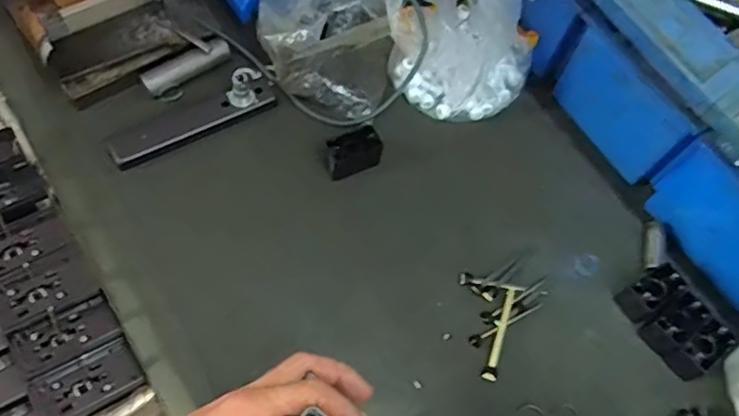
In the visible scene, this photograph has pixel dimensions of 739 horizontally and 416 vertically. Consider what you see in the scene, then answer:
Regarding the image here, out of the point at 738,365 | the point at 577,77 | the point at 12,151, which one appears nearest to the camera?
the point at 738,365

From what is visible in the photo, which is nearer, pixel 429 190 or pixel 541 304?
pixel 541 304

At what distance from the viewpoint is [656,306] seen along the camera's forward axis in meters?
0.52

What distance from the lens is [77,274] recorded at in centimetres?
51.1

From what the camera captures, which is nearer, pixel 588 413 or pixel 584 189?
pixel 588 413

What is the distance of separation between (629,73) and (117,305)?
0.50 metres

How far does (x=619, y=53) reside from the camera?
1.818 feet

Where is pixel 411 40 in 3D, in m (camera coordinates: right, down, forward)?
(0.042, -0.171, 0.613)

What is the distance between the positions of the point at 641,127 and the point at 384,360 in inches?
12.71

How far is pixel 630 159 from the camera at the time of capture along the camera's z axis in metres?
0.58

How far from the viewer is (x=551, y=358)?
1.661 ft

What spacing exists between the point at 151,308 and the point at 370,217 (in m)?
0.21

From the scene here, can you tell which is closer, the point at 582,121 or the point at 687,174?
the point at 687,174

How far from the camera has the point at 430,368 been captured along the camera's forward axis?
491mm

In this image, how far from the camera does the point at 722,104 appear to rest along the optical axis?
426mm

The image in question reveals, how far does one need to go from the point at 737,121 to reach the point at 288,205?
1.200 ft

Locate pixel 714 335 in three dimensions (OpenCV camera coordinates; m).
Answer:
(0.299, 0.111, 0.512)

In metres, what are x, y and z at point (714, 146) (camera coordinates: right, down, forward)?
(0.297, -0.052, 0.518)

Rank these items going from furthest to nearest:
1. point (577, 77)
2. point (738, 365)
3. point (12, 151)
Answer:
point (577, 77), point (12, 151), point (738, 365)

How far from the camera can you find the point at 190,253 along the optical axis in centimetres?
52.6

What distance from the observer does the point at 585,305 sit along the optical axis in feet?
1.77

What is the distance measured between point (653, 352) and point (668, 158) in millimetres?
178

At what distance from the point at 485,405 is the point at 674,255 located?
26.7cm
